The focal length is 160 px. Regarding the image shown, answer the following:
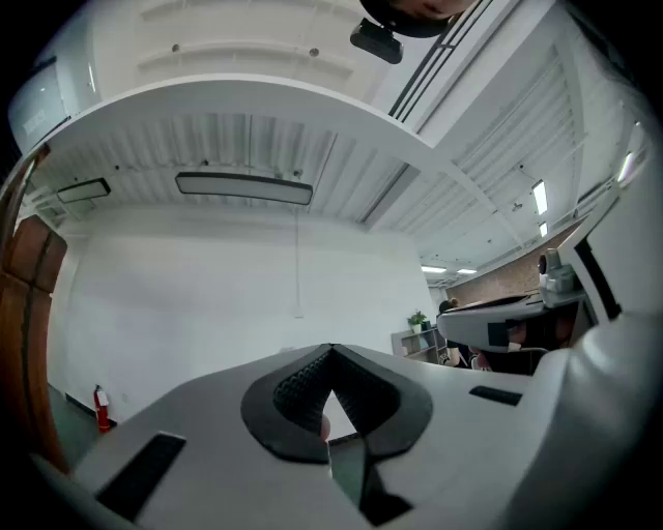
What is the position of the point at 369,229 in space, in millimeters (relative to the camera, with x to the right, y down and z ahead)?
(512, -528, 2193)

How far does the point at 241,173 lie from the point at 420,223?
263.3cm

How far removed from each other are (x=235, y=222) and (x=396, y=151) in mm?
1767

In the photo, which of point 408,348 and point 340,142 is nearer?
point 340,142

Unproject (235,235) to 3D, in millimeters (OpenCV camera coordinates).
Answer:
(-1052, -325, 1501)

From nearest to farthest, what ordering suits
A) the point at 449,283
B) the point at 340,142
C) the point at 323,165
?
1. the point at 340,142
2. the point at 323,165
3. the point at 449,283

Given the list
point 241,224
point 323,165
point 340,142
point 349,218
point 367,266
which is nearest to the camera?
point 340,142

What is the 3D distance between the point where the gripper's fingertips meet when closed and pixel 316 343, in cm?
139.8

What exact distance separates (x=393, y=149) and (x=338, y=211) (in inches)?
42.86

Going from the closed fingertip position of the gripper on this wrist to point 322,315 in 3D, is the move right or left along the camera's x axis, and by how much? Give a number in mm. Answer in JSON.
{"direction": "left", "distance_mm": 116}

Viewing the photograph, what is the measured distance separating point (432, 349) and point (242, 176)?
8.953 feet

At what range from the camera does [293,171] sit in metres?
1.402

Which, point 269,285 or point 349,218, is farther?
point 349,218

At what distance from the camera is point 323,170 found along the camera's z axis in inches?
56.99

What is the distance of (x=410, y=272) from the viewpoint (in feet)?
7.258

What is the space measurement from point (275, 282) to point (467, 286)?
24.696 feet

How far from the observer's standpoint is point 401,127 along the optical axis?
91.2cm

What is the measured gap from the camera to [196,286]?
3.771 ft

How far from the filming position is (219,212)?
1.539 meters

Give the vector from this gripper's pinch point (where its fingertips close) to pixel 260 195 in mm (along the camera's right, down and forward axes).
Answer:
(-636, -661, 1092)

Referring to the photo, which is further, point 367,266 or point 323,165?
point 367,266

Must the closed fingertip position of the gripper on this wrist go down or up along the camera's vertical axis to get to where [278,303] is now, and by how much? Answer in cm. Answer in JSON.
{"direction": "down", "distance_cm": 29.8}

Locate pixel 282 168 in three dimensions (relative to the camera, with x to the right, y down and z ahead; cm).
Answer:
(-50.8, -96.4, 135.4)

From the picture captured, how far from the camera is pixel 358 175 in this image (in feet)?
5.062

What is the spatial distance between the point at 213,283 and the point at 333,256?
1.275 m

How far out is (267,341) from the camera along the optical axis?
1198 mm

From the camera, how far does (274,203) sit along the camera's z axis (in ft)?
5.824
